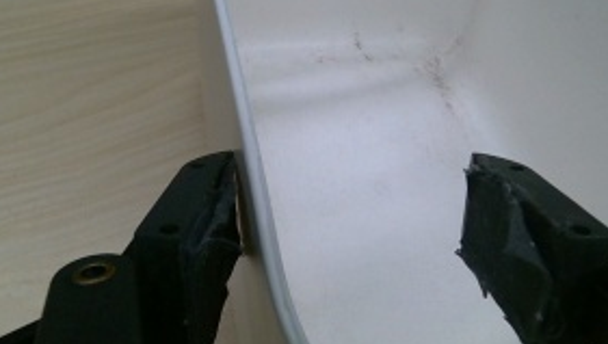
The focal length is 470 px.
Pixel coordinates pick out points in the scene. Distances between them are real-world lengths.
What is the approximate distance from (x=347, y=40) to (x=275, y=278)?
25.2 centimetres

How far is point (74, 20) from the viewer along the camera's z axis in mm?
307

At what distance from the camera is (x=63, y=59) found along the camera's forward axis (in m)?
0.285

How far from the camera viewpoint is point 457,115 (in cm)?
29.0

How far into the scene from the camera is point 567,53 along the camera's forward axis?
241mm

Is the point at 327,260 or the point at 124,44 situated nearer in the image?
the point at 327,260

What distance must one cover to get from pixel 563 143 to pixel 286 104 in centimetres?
15.3

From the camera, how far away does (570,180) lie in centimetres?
24.5

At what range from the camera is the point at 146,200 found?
0.233m

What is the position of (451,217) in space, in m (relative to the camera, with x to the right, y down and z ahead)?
(0.077, 0.024, 0.244)

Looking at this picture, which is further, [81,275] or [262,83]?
[262,83]

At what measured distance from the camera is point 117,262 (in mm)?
69

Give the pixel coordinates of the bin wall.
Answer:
[228, 124]

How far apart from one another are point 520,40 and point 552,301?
0.773ft

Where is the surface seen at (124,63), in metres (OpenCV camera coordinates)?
(-0.110, -0.066, 0.288)

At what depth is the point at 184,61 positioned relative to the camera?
0.296 m

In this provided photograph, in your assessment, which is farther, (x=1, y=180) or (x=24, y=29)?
(x=24, y=29)
